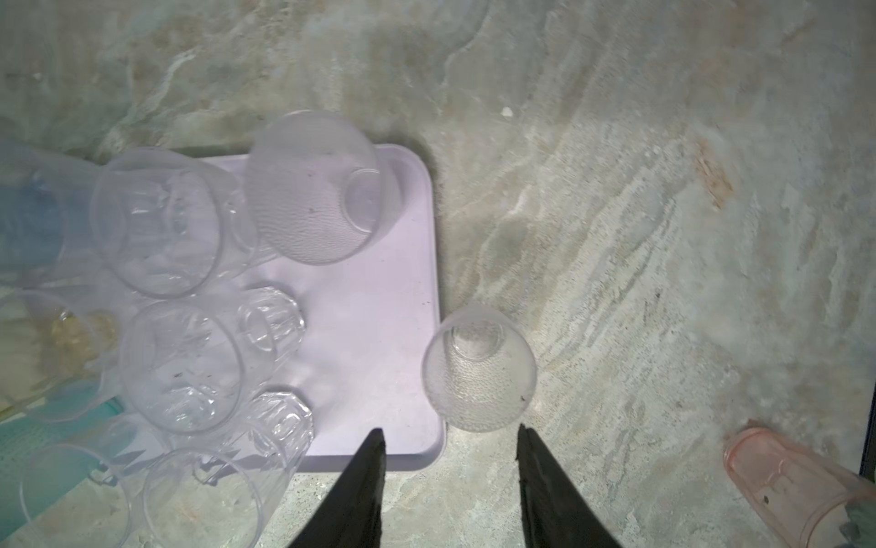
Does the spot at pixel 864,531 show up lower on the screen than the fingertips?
Yes.
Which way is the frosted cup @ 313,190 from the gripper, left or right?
Left.
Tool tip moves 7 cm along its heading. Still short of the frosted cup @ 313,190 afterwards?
Yes.
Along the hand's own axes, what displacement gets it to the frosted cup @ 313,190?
7.1 cm to the left, 4.9 cm up, 10.6 cm forward.
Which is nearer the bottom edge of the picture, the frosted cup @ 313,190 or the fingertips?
The fingertips.
